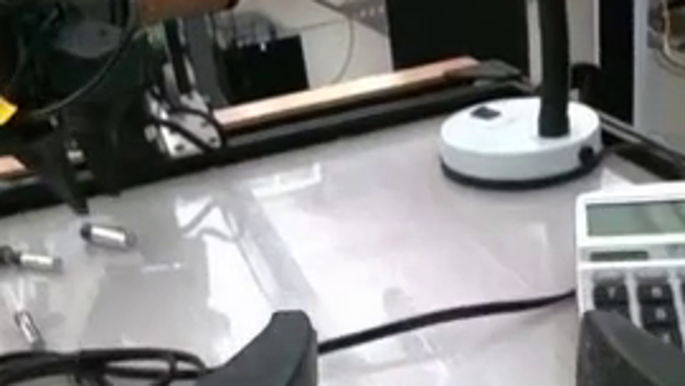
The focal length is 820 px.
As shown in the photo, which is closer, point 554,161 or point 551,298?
point 551,298

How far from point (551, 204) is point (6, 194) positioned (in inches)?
17.73

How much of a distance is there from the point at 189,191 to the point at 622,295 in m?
0.40

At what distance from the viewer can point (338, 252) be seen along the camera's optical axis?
556 millimetres

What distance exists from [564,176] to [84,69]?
34.2cm

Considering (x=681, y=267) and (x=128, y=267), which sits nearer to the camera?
(x=681, y=267)

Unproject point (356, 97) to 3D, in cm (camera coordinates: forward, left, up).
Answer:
(82.0, -1.5, 9.3)

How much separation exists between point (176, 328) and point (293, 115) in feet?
1.15

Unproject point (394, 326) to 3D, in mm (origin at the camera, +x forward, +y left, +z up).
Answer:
(449, -29, -73)

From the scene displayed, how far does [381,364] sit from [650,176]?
0.28 metres

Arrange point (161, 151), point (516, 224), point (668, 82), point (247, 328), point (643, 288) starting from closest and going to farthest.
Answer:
1. point (643, 288)
2. point (247, 328)
3. point (516, 224)
4. point (161, 151)
5. point (668, 82)

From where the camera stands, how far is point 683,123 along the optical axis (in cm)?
254.0

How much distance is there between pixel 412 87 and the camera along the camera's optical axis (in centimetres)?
82.9

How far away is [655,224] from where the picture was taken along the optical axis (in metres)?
0.45

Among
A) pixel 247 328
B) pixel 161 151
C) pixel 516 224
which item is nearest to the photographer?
pixel 247 328

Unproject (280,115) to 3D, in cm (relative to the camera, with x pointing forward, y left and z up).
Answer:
(80.6, 5.9, 7.4)

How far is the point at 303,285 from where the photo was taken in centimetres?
51.8

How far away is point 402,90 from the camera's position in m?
0.83

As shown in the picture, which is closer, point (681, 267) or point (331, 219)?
point (681, 267)

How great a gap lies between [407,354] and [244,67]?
1771 millimetres

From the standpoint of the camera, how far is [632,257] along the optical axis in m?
0.43

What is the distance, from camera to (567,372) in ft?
1.31

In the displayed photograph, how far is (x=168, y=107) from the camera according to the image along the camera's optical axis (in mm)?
761
